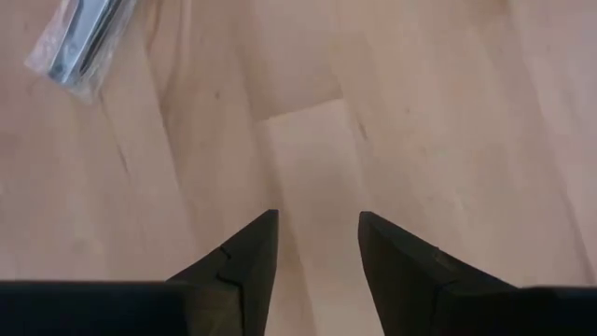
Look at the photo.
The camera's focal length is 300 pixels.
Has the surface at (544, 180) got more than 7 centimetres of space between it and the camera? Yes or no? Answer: Yes.
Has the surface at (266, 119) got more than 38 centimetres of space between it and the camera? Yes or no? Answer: No.
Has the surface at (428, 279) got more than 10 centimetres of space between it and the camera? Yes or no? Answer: No.
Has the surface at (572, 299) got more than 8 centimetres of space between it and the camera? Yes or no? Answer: No.
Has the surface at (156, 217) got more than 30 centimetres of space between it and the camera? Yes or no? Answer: No.
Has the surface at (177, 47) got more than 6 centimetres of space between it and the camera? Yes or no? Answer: Yes.
